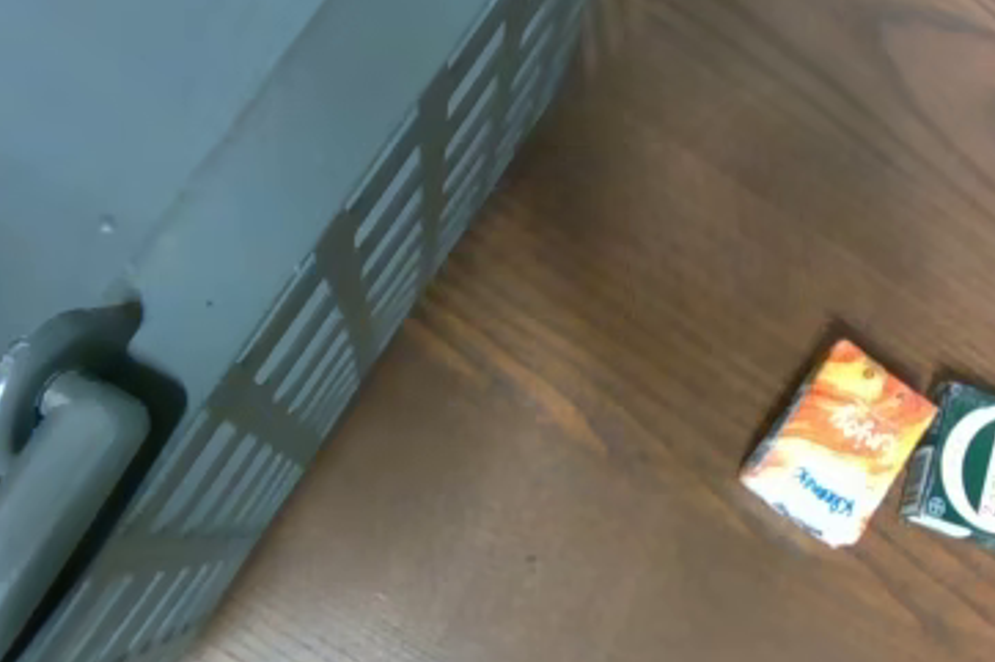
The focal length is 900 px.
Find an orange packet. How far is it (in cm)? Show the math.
Position in the image: (828, 460)
Opposite edges: (790, 517), (891, 376)
Apparent span = √((891 - 790)² + (517 - 376)²) = 173 px
True span ≈ 7.4 cm
Distance = focal length × true span / apparent span = 900 × 7.4 / 173 = 38.5 cm
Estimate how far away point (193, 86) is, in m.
0.373
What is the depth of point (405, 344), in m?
0.377
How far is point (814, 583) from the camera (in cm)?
39.4
